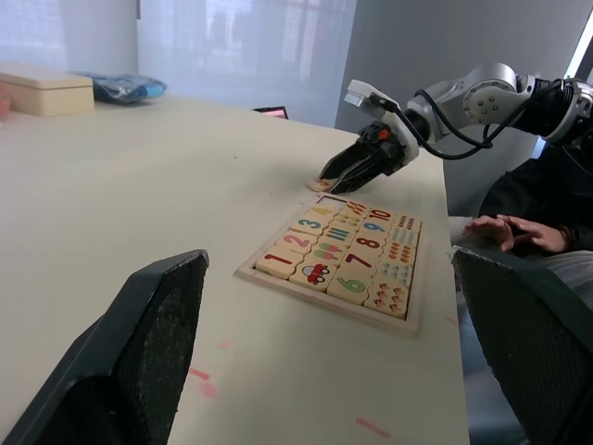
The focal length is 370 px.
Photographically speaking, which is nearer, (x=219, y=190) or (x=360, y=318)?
(x=360, y=318)

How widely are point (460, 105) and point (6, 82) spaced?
0.68 metres

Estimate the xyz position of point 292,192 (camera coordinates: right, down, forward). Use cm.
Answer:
(-0.6, -3.3, 43.1)

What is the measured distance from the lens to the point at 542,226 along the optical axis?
860mm

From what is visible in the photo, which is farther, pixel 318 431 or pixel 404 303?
pixel 404 303

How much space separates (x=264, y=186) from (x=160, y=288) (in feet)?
1.21

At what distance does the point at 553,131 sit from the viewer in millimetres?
414

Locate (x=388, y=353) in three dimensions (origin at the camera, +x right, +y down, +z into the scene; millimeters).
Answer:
(54, 80, 216)

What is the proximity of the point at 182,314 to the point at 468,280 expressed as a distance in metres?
0.07

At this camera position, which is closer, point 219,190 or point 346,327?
point 346,327

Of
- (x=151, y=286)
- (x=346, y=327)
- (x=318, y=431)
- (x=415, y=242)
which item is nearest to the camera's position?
(x=151, y=286)

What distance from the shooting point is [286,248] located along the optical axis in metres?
0.30

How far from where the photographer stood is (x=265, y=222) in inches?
13.81

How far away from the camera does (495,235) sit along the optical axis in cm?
84.7

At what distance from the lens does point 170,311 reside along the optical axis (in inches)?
2.93

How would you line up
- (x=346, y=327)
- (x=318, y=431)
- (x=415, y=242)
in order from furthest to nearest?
(x=415, y=242) > (x=346, y=327) > (x=318, y=431)

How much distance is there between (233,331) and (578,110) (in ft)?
1.42

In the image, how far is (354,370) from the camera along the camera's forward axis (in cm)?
20.0

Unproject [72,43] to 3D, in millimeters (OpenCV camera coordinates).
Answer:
(-574, -450, 915)

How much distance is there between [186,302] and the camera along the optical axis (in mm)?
84

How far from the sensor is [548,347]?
0.07m

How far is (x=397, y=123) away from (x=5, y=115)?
56.7 cm

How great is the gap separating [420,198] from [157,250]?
33.5 cm
